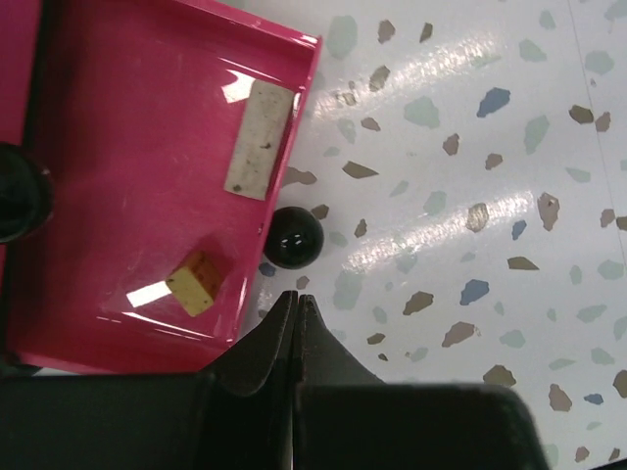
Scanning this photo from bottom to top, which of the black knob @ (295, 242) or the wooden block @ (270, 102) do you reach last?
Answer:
the wooden block
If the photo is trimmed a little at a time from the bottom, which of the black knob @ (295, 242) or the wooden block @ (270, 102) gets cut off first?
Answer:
the black knob
